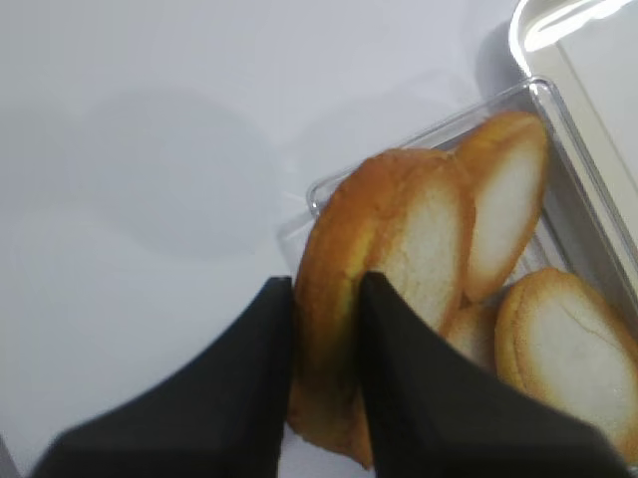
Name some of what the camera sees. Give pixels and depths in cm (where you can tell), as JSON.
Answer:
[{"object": "hamburger", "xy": [423, 249], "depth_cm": 14.3}, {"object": "clear container", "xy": [543, 95]}]

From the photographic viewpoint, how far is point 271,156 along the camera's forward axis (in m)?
0.313

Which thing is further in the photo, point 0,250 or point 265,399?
point 0,250

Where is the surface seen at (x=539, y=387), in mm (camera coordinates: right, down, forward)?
(107, 84, 240)

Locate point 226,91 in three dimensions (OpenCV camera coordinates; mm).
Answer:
(-60, -80, 314)

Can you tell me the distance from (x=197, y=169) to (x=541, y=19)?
22.8 centimetres

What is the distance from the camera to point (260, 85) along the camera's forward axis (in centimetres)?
31.1

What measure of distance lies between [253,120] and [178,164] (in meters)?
0.058

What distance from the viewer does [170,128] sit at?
32.1cm

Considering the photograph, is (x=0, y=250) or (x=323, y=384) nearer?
(x=323, y=384)

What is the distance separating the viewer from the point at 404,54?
298 mm

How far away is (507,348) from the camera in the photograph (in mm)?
239

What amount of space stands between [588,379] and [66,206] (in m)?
0.333

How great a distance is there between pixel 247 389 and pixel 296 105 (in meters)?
0.258

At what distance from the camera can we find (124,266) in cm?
33.2

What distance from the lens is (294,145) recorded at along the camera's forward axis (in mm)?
310

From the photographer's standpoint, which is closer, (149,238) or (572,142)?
(572,142)

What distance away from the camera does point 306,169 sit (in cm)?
31.0
